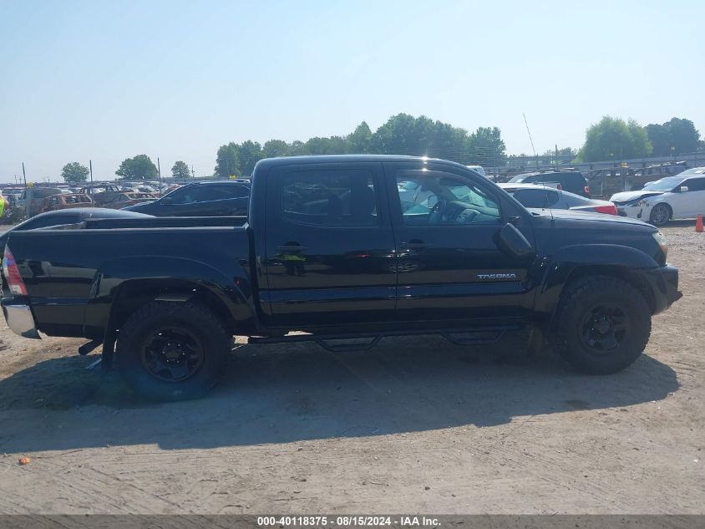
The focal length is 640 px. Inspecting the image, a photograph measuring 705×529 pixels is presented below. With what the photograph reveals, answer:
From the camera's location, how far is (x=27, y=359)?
6537mm

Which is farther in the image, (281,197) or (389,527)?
(281,197)

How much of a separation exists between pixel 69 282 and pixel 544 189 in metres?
9.26

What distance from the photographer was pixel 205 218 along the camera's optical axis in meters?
6.70

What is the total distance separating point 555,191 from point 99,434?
10.2 m

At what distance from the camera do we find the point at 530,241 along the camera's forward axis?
558cm

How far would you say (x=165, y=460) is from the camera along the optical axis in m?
4.30

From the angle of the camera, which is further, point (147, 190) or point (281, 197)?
point (147, 190)

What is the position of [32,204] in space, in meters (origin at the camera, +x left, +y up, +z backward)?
(15.35, 2.88, -30.62)

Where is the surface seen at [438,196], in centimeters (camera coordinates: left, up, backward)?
(-76, 60, -564)

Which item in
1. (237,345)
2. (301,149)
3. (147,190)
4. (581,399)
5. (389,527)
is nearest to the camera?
(389,527)

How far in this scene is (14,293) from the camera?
524 centimetres

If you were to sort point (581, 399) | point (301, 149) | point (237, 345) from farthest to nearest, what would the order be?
point (301, 149)
point (237, 345)
point (581, 399)

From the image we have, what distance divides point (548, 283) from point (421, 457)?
2.17 m

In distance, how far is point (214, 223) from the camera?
21.9 feet

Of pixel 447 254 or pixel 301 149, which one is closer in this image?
pixel 447 254

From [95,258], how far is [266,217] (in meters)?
1.40

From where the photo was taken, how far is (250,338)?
18.2 feet

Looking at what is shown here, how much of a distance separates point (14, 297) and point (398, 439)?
132 inches

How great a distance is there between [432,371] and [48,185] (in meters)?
39.9

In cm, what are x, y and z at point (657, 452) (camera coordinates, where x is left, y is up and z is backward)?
(-205, -126, -429)

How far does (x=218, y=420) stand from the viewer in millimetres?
4942

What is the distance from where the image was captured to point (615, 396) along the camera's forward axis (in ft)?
17.4
